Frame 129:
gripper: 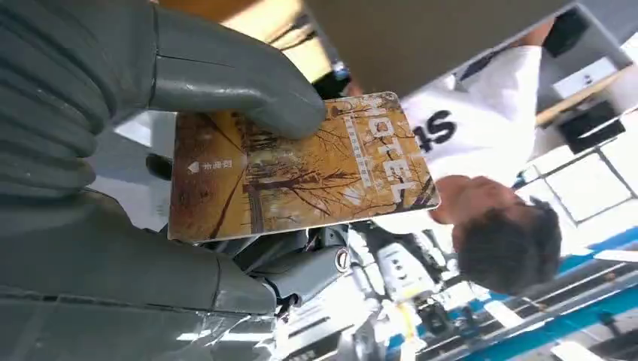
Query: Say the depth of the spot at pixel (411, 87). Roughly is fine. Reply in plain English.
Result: It's 34 centimeters away.
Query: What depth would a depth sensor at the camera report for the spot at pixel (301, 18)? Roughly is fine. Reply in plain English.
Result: Roughly 52 centimeters.
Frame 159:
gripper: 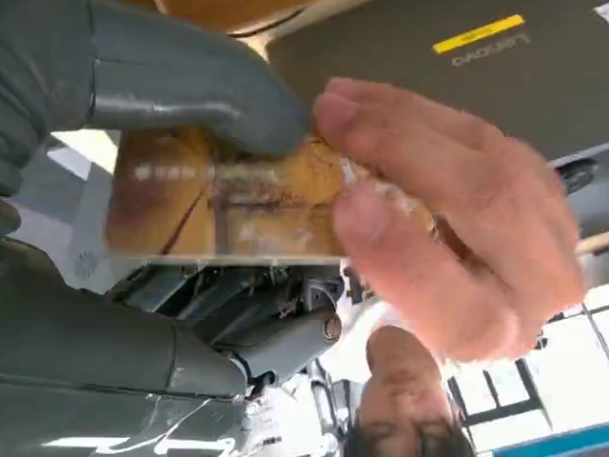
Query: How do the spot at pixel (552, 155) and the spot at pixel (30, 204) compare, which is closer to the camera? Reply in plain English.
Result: The closer one is the spot at pixel (552, 155).
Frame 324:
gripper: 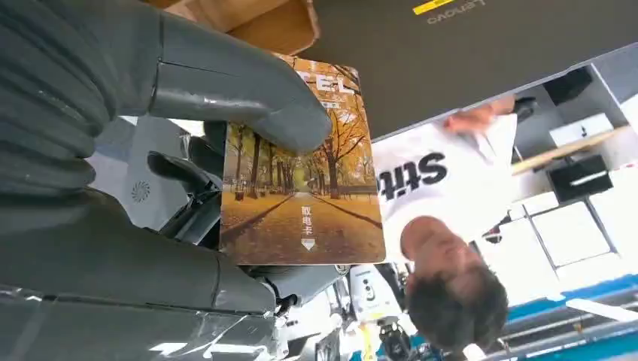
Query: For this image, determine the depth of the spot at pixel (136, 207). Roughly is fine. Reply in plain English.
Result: Somewhere near 144 centimeters.
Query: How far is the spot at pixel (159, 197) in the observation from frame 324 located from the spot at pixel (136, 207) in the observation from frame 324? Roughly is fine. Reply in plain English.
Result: Just about 12 centimeters.
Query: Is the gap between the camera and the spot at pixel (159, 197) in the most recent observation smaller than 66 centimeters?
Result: no
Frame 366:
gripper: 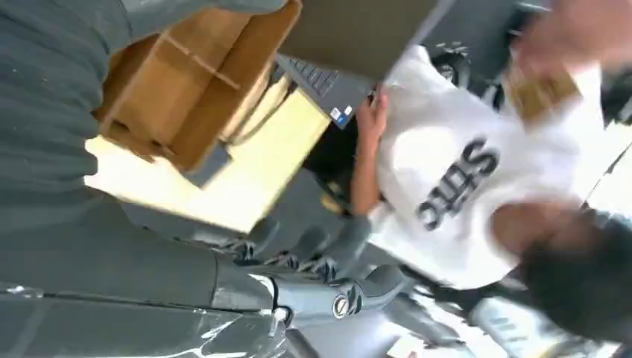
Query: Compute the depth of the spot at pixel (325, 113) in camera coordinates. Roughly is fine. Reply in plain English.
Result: Roughly 63 centimeters from the viewpoint.
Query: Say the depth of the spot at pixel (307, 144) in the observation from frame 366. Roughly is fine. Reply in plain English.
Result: 65 centimeters from the camera.
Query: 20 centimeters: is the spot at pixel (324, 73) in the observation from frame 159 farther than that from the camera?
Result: yes
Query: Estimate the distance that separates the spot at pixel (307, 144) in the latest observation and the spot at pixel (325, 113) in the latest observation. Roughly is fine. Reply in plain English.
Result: Best guess: 7 centimeters.
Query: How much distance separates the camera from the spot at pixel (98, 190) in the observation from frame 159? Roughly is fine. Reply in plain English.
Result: Its depth is about 153 centimeters.
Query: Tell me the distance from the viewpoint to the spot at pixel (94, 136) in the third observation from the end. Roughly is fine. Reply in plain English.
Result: 49 centimeters from the camera.
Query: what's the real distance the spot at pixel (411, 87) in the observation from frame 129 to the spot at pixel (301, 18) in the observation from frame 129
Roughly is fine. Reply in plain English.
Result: I get 27 centimeters.
